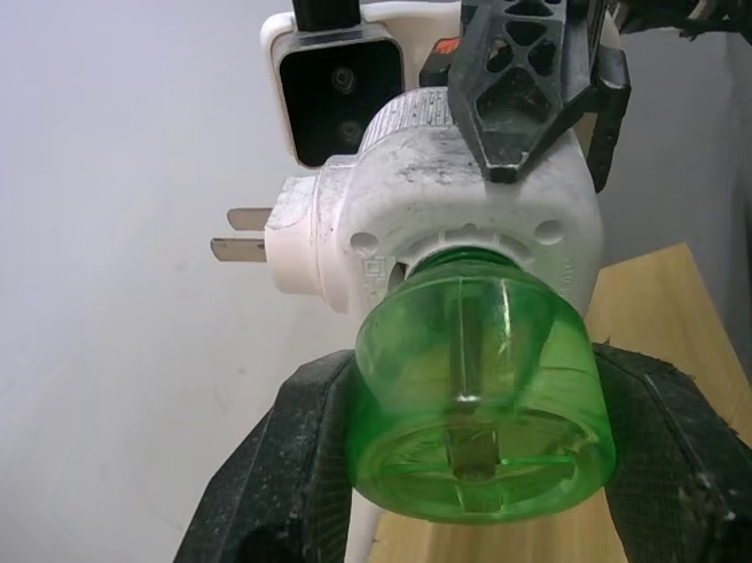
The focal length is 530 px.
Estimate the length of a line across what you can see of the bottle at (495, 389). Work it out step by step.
Real size ~ 3.8 cm
Edges: (356, 389), (601, 389)
Size in the image = 601 - 356 = 245 px
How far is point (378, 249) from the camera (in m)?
0.101
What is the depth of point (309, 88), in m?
0.156
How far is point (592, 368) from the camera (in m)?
0.082
